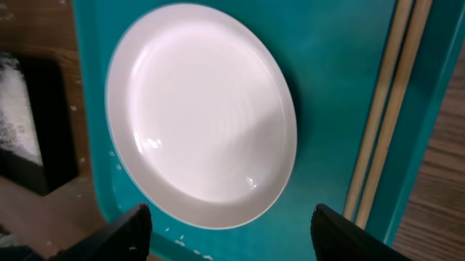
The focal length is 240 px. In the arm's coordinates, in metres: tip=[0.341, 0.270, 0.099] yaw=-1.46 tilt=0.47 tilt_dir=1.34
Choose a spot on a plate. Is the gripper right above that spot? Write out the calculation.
Plate: at (199, 109)
Where the gripper would land: (285, 145)
Offset right in the image ≈ -0.077 m
Offset up in the image ≈ 0.021 m
Image right, in the arm's axes = (cos(yaw), sin(yaw)) = (cos(-1.46), sin(-1.46)) = (0.111, -0.994)
Image up, in the arm's axes = (-sin(yaw), cos(yaw)) = (0.994, 0.111)
Move = offset right * image right + offset up * image up = -0.077 * (0.111, -0.994) + 0.021 * (0.994, 0.111) = (0.012, 0.079) m
Target = tip + move = (0.341, 0.270) + (0.012, 0.079) = (0.353, 0.349) m
Length of the move = sqrt(0.012^2 + 0.079^2) = 0.080 m
Lined up (within 0.02 m)? 0.080 >= 0.02, so no
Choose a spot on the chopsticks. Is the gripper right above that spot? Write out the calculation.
Chopsticks: at (393, 111)
Where the gripper would land: (285, 145)
Offset right in the image ≈ 0.063 m
Offset up in the image ≈ 0.032 m
Image right, in the arm's axes = (cos(yaw), sin(yaw)) = (cos(-1.46), sin(-1.46)) = (0.111, -0.994)
Image up, in the arm's axes = (-sin(yaw), cos(yaw)) = (0.994, 0.111)
Move = offset right * image right + offset up * image up = 0.063 * (0.111, -0.994) + 0.032 * (0.994, 0.111) = (0.039, -0.059) m
Target = tip + move = (0.341, 0.270) + (0.039, -0.059) = (0.380, 0.211) m
Length of the move = sqrt(0.039^2 + (-0.059)^2) = 0.071 m
Lined up (within 0.02 m)? 0.071 >= 0.02, so no
